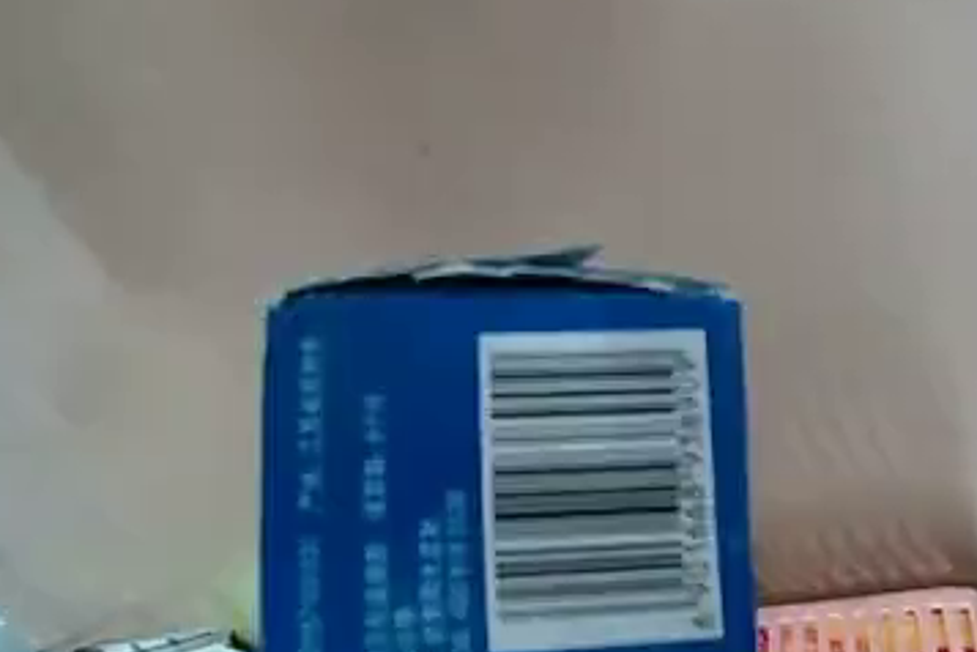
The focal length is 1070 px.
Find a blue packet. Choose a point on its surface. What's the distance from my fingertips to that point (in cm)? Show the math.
Where the fingertips would meet: at (510, 615), depth ≈ 15.6 cm
Blue packet: at (510, 590), depth ≈ 10.0 cm
Ahead = object depth - fingertip depth = 10.0 - 15.6 = -5.6 cm
Right of the fingertips ≈ 0.3 cm
Down from the fingertips ≈ -2.0 cm
Straight-line distance = sqrt(ahead^2 + right^2 + down^2) = sqrt((-5.6)^2 + 0.3^2 + (-2.0)^2) = 6.0 cm
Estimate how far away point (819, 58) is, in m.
0.494
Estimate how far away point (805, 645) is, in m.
0.721
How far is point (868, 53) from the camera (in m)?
0.489
